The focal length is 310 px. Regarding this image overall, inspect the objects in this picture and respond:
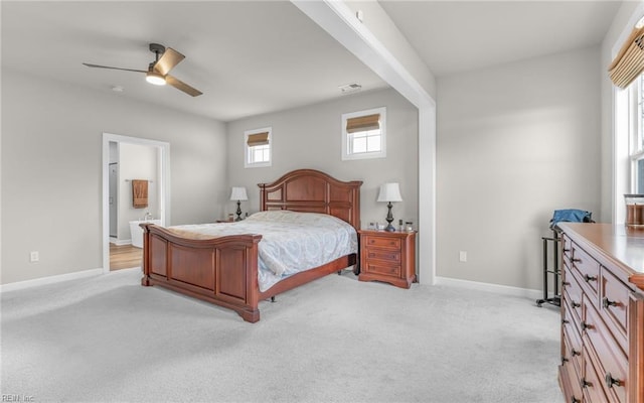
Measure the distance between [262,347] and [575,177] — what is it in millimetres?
3575

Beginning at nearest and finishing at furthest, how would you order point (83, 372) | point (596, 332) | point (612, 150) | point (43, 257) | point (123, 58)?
point (596, 332), point (83, 372), point (612, 150), point (123, 58), point (43, 257)

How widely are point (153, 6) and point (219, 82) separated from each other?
5.50 feet

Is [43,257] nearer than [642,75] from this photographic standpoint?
No

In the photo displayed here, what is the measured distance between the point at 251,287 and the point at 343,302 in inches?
42.0

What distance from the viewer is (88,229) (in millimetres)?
4574

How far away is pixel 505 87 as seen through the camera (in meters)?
3.68

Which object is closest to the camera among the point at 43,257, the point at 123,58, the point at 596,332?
the point at 596,332

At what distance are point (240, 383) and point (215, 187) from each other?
5002mm

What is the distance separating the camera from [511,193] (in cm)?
366

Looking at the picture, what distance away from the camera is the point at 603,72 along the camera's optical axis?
10.2ft

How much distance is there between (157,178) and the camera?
8.30 m

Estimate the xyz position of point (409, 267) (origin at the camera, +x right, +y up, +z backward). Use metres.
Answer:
(1.11, -0.84, -3.99)

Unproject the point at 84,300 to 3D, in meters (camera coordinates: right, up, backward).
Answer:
(-2.60, -1.08, -3.42)

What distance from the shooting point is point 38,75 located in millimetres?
4074

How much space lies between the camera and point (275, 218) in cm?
512

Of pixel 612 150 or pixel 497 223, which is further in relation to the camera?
pixel 497 223

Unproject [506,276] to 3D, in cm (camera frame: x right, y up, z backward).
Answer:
(219, -89, -370)

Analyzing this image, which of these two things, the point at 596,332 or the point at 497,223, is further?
the point at 497,223

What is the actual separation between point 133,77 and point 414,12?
11.7ft

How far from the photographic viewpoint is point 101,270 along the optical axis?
467cm

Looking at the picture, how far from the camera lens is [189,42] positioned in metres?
3.19

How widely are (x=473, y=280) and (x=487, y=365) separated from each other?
6.47ft
